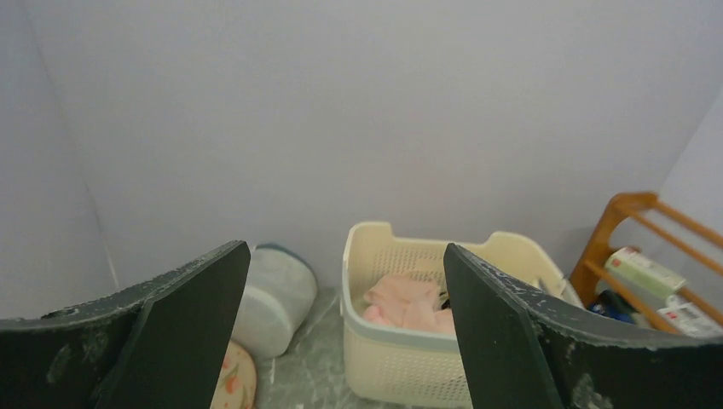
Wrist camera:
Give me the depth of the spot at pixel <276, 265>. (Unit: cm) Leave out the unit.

65.9

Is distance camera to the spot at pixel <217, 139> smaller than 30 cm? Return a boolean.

False

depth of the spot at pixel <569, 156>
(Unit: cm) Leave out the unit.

76.5

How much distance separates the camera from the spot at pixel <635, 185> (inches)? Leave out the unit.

32.9

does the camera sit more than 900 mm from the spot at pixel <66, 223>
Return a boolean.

False

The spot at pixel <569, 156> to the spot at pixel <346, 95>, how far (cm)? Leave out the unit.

49.0

